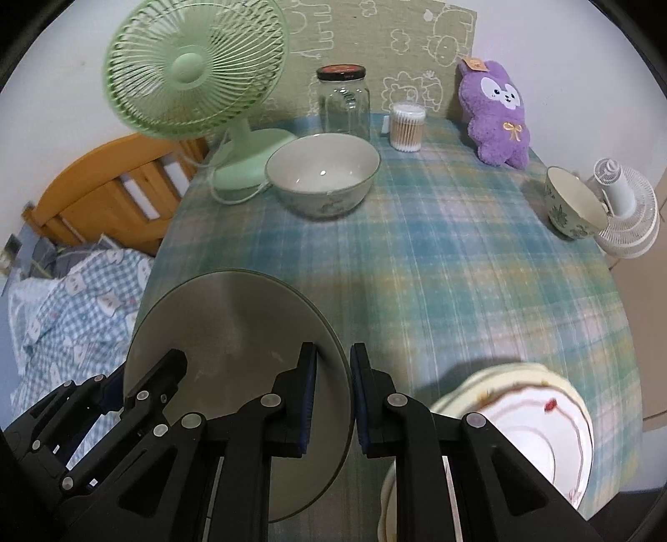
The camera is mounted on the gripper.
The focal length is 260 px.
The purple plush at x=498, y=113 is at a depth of 28.4 cm.
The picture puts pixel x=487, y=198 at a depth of 30.4 cm.
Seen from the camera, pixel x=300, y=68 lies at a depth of 33.5 cm.
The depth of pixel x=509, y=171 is 33.6 cm.
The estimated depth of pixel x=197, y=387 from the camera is 13.9 cm.
